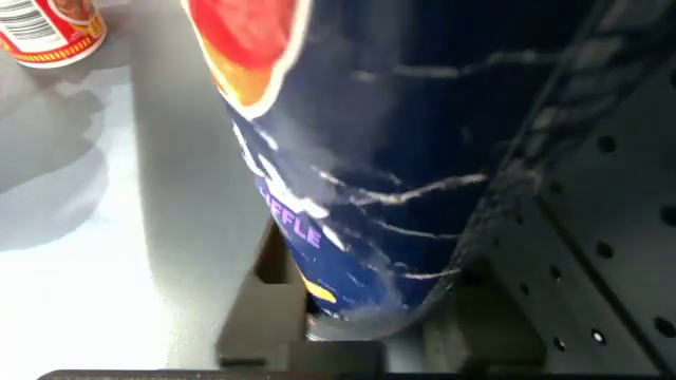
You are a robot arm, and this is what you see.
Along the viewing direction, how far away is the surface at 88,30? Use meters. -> Maybe 0.247 m.
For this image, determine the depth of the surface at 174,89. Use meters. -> Maybe 0.243 m.
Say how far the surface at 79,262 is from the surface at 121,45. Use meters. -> Somewhere around 0.172 m.
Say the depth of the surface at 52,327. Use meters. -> It's about 0.167 m away.
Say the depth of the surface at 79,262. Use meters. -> I'd estimate 0.184 m.
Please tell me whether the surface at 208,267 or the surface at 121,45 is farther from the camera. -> I think the surface at 121,45.
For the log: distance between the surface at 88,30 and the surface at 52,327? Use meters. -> Best guess: 0.203 m.
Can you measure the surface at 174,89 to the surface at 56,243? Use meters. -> It's about 0.121 m.
